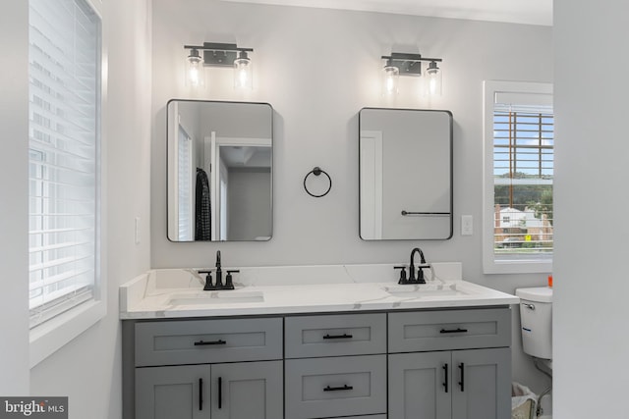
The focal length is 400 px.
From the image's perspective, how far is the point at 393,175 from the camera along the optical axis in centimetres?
244

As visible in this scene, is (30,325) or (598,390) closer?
(598,390)

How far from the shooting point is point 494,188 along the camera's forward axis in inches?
102

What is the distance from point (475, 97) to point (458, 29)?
44 centimetres

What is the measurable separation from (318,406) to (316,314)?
0.42 metres

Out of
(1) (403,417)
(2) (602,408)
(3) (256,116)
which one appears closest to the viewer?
(2) (602,408)

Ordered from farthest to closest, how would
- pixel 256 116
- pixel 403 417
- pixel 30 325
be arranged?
1. pixel 256 116
2. pixel 403 417
3. pixel 30 325

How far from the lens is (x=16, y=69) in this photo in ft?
2.63

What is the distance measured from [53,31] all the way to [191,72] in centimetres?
116

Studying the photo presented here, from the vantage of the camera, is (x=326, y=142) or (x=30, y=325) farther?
(x=326, y=142)

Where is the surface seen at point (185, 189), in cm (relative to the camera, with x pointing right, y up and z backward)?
(-72, 11, -224)

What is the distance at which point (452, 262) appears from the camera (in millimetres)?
2512

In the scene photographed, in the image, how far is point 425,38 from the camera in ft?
8.26

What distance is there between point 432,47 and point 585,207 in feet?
7.24

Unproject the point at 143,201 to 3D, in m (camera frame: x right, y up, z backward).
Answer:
(-0.89, 0.04, -2.08)

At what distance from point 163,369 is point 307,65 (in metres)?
1.79

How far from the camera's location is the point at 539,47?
2627mm

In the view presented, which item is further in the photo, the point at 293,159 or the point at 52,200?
the point at 293,159

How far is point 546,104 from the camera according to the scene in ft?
8.66

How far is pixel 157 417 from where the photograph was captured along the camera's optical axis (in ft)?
5.72

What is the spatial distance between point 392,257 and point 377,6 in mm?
1527

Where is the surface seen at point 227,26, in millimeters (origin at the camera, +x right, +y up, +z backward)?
(-505, 1067, -2322)

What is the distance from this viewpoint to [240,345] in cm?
179
